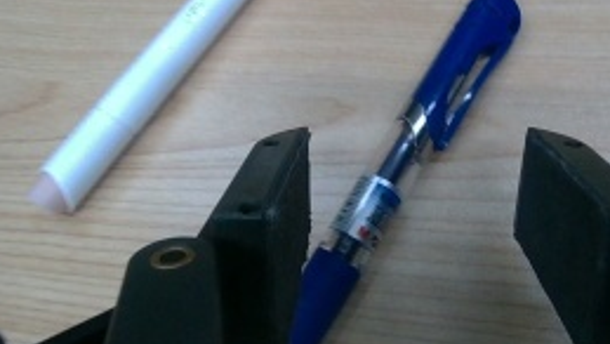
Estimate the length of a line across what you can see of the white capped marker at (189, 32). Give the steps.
Actual size ≈ 1.3 cm
Edges: (172, 18), (208, 48)
Apparent size = √((208 - 172)² + (48 - 18)²) = 47 px
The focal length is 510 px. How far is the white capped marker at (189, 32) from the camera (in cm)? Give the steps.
Distance = focal length · actual size / apparent size = 510 · 1.3 / 47 = 14.1 cm
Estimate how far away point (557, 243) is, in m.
0.083
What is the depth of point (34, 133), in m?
0.150
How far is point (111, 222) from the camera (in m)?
0.133
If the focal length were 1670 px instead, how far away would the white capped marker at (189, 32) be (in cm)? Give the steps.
Distance = focal length · actual size / apparent size = 1670 · 1.3 / 47 = 46.2 cm
